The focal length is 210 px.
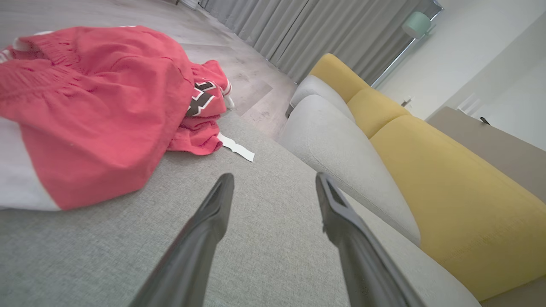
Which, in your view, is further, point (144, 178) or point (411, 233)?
point (411, 233)

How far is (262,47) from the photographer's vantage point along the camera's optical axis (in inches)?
133.02

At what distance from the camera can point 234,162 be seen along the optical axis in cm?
28.8

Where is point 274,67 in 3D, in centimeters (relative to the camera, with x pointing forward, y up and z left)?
(331.5, 152.9, -1.4)

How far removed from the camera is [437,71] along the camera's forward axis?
1989 mm

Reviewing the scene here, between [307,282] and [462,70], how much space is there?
2.311 metres

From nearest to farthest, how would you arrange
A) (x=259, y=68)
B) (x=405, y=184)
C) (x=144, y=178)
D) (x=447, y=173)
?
1. (x=144, y=178)
2. (x=447, y=173)
3. (x=405, y=184)
4. (x=259, y=68)

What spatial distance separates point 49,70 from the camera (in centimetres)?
15.1

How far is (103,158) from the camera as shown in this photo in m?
0.142

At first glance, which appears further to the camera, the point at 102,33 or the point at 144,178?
the point at 102,33

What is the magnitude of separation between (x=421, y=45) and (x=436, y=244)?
3049 mm

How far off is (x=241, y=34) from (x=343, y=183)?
3510 millimetres

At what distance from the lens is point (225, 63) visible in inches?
75.22

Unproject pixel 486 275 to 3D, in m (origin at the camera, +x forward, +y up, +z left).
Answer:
(0.657, -0.378, -0.714)

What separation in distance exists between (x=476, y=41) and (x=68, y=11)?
2.957 metres

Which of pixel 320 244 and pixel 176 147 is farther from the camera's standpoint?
pixel 320 244

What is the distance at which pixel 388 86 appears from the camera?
2792mm

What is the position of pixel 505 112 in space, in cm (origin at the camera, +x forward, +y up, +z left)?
(139.5, 36.0, -164.9)

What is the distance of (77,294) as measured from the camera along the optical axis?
11.9 cm

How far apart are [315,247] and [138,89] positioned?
0.836 ft

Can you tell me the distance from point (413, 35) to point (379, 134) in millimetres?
2117

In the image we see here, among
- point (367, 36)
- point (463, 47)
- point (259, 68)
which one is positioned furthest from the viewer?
point (367, 36)

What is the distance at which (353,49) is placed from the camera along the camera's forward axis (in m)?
3.221
